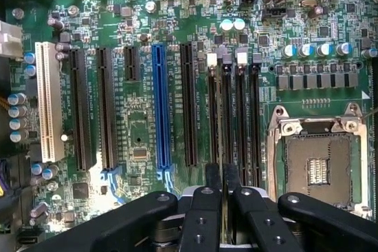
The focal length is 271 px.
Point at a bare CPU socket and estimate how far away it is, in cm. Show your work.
Pixel: (320, 165)
Opposite edges: (287, 170), (350, 169)
Size in the image = √((350 - 287)² + (170 - 169)²) = 63 px
Real size ≈ 4.8 cm
Distance = focal length · real size / size in the image = 271 · 4.8 / 63 = 20.6 cm
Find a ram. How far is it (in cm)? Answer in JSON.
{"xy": [218, 114], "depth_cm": 20.4}
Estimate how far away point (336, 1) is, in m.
0.203
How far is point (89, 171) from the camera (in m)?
0.208
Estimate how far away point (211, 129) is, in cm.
20.5
